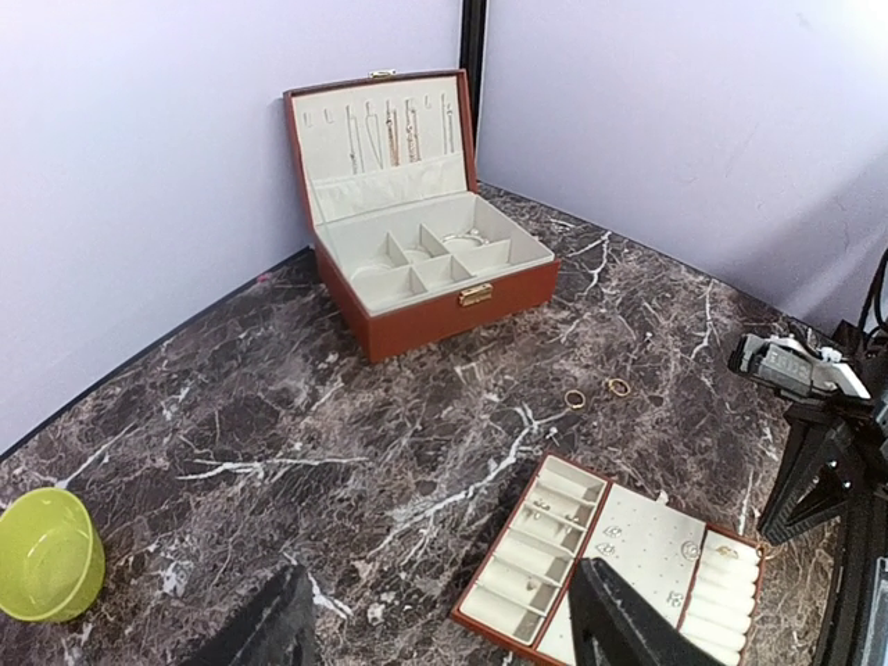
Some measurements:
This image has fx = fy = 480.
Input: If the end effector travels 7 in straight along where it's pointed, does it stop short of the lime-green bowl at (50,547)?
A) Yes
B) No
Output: B
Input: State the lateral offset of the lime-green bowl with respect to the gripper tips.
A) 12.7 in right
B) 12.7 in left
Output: B
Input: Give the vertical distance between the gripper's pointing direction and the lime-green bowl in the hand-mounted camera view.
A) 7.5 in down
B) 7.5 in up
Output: A
